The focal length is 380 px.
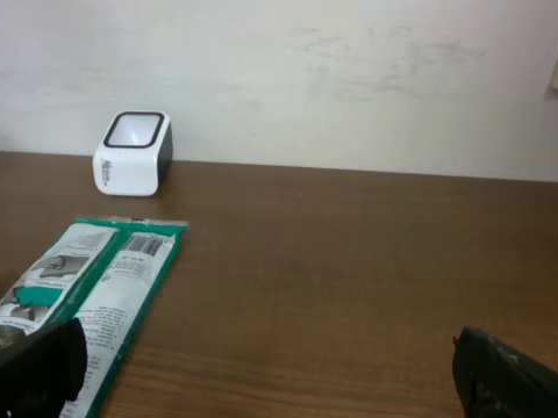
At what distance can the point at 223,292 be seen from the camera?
1.178 feet

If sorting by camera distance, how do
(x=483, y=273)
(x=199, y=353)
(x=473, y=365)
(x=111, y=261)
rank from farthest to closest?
(x=483, y=273) → (x=111, y=261) → (x=199, y=353) → (x=473, y=365)

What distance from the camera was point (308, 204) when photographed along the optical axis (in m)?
0.51

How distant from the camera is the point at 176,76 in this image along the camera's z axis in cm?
57.2

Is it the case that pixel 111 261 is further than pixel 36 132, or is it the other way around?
pixel 36 132

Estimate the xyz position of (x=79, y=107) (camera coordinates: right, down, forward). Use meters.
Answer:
(-0.334, -0.170, 0.612)

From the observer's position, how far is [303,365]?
0.29 meters

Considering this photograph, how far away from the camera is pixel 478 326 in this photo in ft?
1.10

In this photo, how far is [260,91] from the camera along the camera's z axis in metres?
0.57

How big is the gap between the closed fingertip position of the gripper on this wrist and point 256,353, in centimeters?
21.9

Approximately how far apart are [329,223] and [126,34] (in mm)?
410

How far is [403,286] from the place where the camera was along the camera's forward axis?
37.7cm

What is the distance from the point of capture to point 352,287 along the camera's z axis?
0.37m

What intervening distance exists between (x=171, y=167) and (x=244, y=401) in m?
0.43

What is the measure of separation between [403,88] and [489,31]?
12.3 centimetres

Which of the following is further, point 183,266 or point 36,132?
point 36,132

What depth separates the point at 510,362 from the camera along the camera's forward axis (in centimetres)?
7.7

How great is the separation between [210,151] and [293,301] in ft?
1.17

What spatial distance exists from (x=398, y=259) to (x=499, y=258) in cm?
11.5

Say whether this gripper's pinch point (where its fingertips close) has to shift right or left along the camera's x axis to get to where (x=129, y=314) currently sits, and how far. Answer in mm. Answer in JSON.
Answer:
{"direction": "left", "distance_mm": 121}

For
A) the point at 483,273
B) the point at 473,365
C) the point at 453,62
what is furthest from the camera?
the point at 453,62

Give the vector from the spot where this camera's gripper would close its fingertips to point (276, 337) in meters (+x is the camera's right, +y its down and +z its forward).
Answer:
(0.002, 0.072, 0.219)

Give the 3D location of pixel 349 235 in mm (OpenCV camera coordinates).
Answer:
(83, 31, 453)

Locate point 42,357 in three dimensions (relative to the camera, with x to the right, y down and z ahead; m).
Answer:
(-0.051, 0.032, 0.079)

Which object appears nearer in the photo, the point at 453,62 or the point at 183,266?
the point at 183,266

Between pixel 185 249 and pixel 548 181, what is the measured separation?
56.1 centimetres

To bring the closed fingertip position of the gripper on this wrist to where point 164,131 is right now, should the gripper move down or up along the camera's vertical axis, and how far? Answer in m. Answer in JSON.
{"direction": "up", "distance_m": 0.147}
